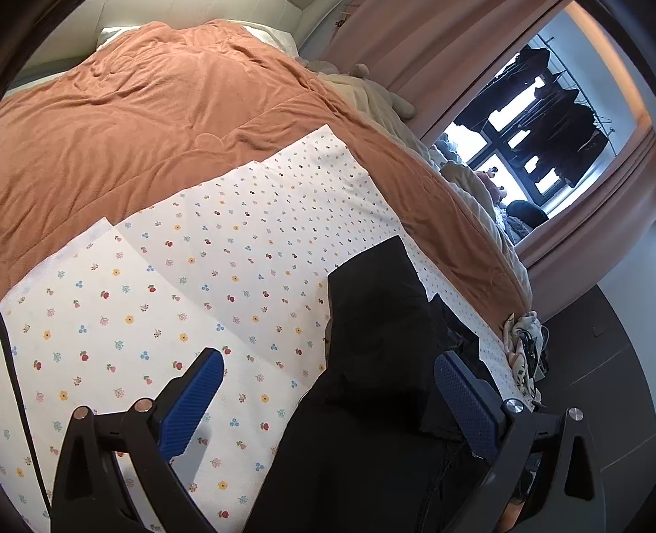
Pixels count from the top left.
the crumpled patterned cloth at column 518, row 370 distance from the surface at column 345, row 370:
28.0 inches.
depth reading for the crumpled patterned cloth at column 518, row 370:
23.0 inches.
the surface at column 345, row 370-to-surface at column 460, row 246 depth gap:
17.2 inches.
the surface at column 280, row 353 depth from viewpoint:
8.9 inches.
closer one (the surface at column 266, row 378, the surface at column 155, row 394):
The surface at column 155, row 394.
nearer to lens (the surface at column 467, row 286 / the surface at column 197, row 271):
The surface at column 197, row 271.
